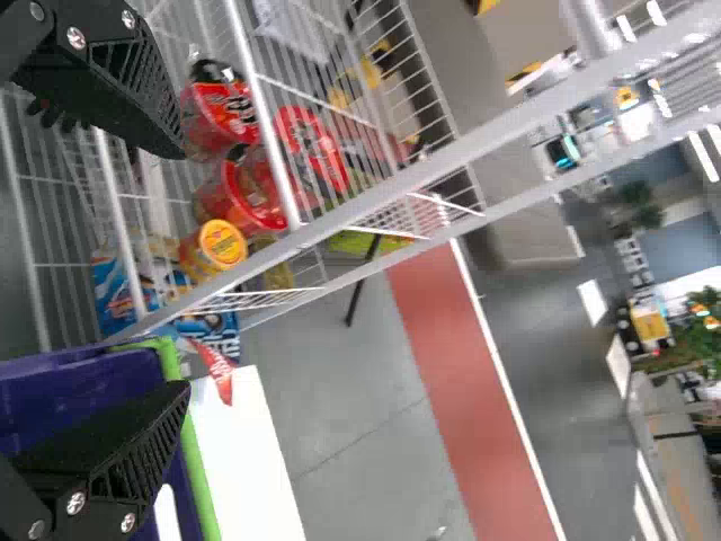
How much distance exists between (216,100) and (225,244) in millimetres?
213

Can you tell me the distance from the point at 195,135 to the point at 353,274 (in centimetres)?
30.9

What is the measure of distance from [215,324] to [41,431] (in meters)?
0.281

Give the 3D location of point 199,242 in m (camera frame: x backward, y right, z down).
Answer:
(-0.584, -0.218, -0.033)

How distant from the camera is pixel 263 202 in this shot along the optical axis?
60.0 centimetres

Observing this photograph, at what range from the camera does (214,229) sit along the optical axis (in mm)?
607

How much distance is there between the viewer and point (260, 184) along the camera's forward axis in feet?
1.904

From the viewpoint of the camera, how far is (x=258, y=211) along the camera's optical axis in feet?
2.022

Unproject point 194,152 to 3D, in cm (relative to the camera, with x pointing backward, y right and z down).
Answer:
(-67.8, -26.2, -17.7)

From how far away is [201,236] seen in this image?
588mm

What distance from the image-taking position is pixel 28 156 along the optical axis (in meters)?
0.806

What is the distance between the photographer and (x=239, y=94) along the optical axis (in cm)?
68.3

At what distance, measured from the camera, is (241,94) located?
2.257ft
